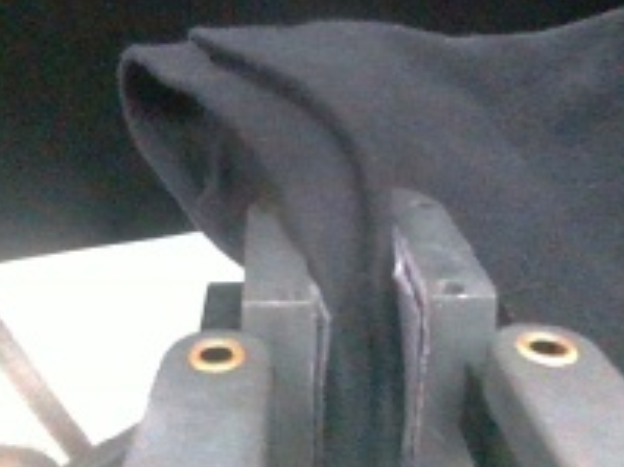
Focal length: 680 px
Operator: distance the spot at pixel (x=26, y=186) and the spot at pixel (x=111, y=340)
A. 47.9 cm B. 32.5 cm
Robot: B
Operator: Tell me the distance from the camera to the spot at pixel (x=101, y=393).
A. 239.3 cm B. 118.2 cm C. 484.7 cm
Robot: B
Operator: In this image, which is closer: the spot at pixel (x=111, y=340) or the spot at pixel (x=120, y=23)?
A. the spot at pixel (x=120, y=23) B. the spot at pixel (x=111, y=340)
Robot: A
Operator: Would the spot at pixel (x=26, y=186) be more than 92 cm from the camera in this shot?
A. No B. Yes
Robot: B
